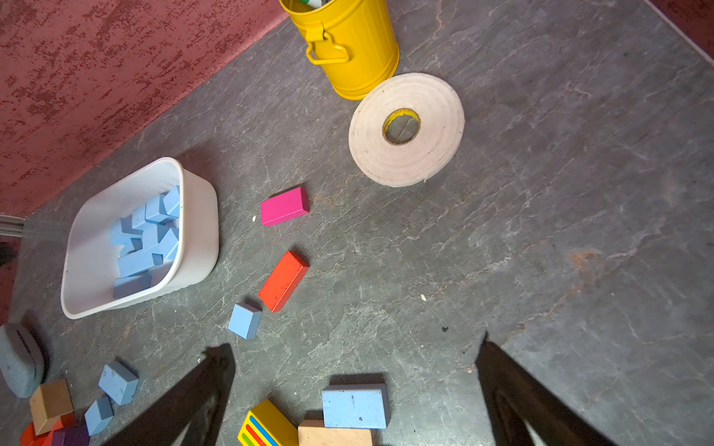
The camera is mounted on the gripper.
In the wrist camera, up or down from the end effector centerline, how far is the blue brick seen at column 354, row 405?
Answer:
down: 0.153 m
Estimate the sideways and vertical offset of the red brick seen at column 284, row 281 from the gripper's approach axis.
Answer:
left: 0.078 m; down: 0.096 m
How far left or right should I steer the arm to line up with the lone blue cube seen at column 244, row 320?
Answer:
left: 0.126 m
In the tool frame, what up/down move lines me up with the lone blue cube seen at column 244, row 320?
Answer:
down: 0.139 m
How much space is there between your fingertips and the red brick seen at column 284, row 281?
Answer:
0.201 m
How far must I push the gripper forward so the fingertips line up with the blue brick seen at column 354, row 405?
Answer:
0.069 m
